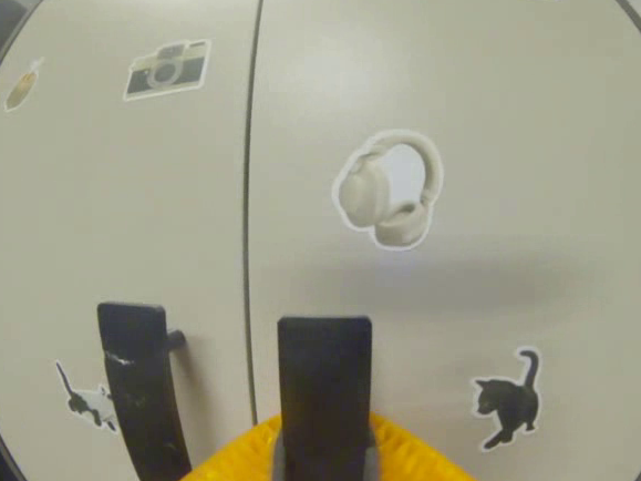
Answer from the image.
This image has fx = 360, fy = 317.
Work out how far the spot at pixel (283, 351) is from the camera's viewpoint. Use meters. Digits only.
0.104

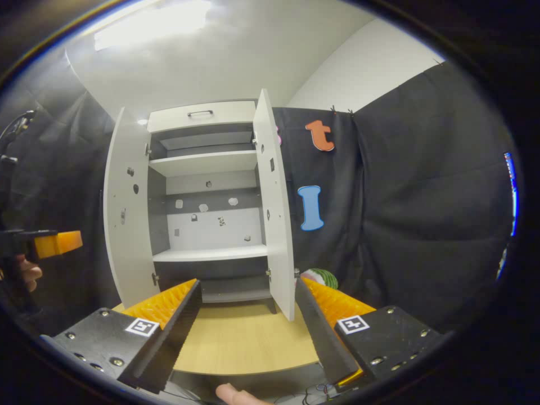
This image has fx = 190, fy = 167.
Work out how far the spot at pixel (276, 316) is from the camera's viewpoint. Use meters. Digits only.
0.648

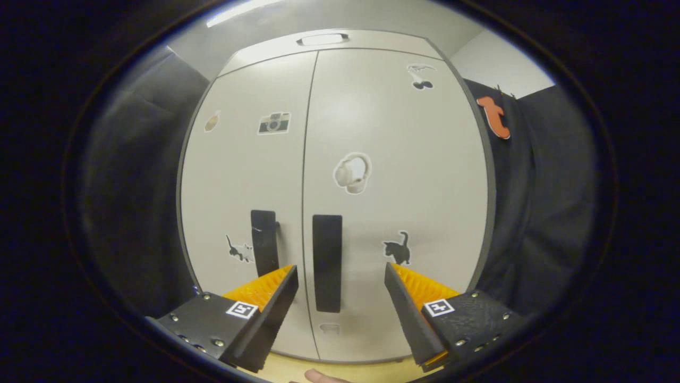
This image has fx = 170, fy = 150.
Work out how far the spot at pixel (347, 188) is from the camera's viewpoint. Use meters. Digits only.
0.202

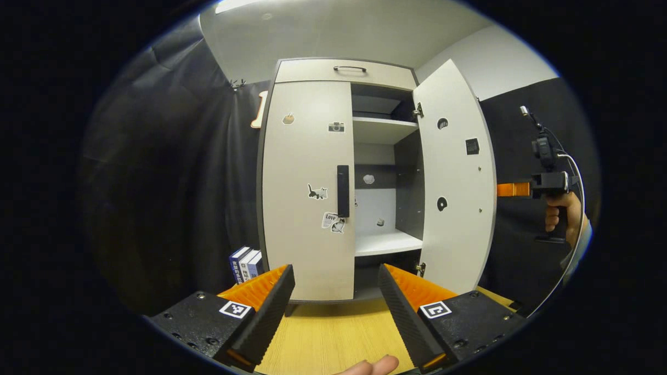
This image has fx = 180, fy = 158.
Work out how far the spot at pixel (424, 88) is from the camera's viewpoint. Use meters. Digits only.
0.410

